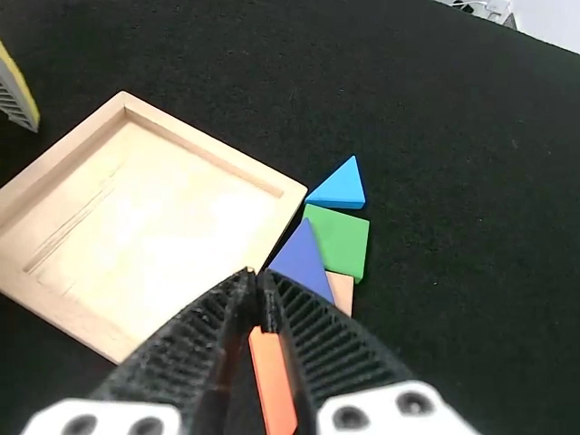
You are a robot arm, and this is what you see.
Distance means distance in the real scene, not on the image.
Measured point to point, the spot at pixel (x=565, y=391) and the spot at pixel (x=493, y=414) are 4.4 centimetres apart.
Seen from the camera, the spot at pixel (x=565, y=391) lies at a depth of 19.9 centimetres.
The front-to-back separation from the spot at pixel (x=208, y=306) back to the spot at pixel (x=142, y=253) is 8.6 centimetres.
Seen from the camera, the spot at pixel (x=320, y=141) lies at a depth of 25.1 centimetres.
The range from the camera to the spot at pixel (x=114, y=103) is 23.4 centimetres.
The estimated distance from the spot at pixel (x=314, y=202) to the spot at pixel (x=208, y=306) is 12.4 centimetres.
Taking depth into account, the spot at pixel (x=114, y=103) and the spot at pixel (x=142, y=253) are 9.4 centimetres apart.
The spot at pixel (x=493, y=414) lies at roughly 18.7 centimetres from the camera.
